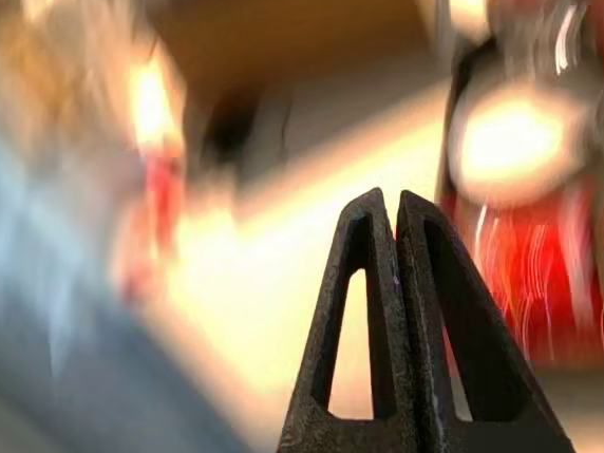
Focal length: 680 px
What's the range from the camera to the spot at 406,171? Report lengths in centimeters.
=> 55.5 cm
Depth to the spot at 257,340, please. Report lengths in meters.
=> 0.485 m
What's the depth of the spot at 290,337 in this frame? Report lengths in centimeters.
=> 47.7 cm
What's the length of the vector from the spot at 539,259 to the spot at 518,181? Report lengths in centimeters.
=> 10.7 cm
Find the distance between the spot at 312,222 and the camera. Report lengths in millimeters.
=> 562 mm
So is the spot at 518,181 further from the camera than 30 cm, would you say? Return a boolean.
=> true
